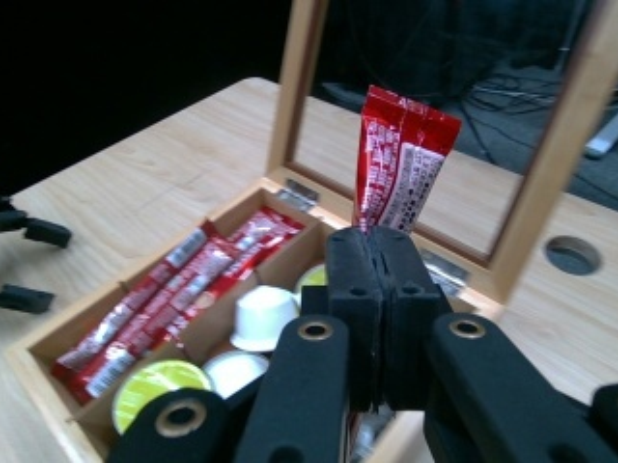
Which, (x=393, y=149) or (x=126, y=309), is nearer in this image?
(x=393, y=149)

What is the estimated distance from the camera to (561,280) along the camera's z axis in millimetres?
356

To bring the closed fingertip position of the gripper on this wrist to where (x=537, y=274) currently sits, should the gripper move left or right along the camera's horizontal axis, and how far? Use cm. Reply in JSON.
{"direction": "right", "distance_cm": 19.0}

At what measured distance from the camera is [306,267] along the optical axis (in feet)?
1.135

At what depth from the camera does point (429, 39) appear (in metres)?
1.646

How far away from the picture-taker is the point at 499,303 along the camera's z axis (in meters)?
0.262

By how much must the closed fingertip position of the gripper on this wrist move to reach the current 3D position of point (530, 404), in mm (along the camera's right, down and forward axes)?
(14, 16, -60)

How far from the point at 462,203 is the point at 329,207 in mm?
105

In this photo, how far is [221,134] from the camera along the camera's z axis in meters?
0.581

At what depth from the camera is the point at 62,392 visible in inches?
10.55

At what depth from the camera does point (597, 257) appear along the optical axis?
370 mm

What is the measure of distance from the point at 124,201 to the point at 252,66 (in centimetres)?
118.0

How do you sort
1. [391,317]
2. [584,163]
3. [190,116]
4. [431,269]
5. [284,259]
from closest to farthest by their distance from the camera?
[391,317] < [431,269] < [284,259] < [190,116] < [584,163]

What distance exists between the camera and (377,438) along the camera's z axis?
24.1 centimetres

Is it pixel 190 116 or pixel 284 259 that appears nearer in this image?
pixel 284 259

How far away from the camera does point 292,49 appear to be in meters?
0.331

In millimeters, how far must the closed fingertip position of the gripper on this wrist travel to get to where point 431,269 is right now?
191

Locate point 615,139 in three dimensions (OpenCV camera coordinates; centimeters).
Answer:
(112.6, -33.8, 147.9)

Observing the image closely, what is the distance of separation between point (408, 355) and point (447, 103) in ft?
6.213

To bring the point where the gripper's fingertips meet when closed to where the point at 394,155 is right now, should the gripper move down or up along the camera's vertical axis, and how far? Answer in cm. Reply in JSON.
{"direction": "up", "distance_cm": 3.0}

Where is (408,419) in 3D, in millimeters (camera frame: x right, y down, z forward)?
(52, 99, 218)

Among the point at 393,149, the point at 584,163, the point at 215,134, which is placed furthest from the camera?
the point at 584,163

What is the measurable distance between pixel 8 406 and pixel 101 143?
1093 mm

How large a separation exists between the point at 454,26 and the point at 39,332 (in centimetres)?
181.8

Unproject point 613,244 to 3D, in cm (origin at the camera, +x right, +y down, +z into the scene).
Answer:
(28.6, 1.2, 37.9)

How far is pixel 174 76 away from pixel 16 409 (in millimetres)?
1196

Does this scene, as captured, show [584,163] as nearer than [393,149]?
No
